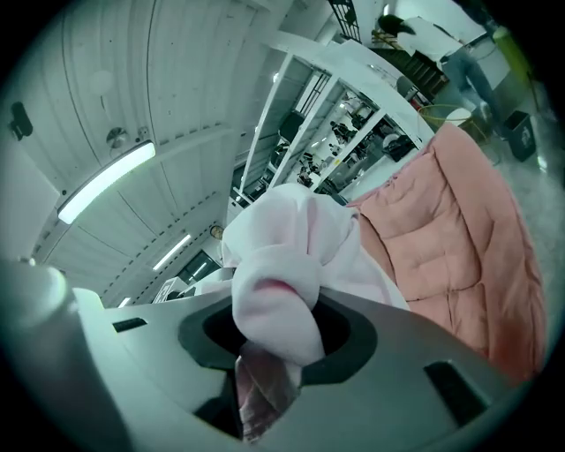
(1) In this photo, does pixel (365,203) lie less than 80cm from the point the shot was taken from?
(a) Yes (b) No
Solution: a
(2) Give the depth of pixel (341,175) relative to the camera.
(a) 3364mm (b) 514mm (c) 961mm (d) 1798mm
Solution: d
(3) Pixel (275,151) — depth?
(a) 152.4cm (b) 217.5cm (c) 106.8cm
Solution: a
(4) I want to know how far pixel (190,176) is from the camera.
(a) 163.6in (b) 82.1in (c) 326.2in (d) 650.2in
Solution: b
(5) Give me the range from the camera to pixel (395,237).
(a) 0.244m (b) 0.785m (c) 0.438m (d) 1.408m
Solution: c
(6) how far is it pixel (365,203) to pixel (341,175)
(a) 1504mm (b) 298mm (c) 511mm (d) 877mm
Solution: a
